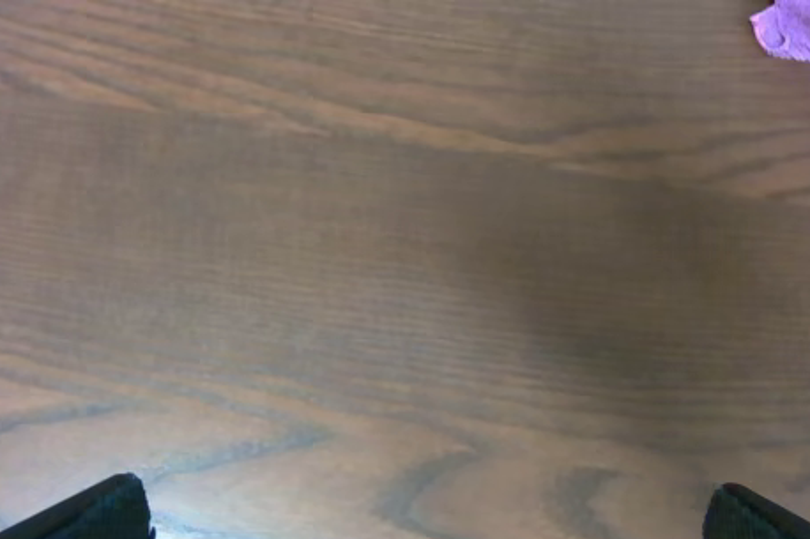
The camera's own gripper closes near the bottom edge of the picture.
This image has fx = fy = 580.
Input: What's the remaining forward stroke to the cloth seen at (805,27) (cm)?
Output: about 35.4 cm
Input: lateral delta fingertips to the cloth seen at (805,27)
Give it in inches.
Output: right: 10.0 in
